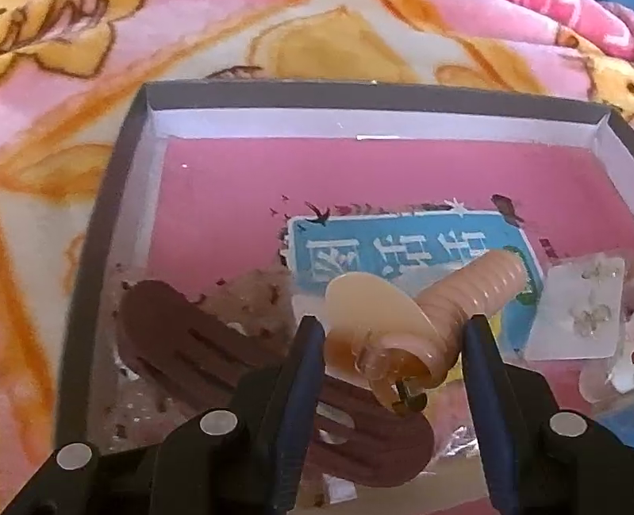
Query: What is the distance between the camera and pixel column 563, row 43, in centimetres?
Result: Approx. 37.8 centimetres.
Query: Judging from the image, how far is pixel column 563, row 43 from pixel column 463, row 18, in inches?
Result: Approx. 3.9 inches.
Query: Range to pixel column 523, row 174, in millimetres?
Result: Approx. 276 millimetres.
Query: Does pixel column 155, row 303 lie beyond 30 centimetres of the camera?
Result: No.
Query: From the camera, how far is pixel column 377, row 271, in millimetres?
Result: Approx. 221 millimetres.
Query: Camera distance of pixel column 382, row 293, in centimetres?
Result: Approx. 12.3 centimetres.
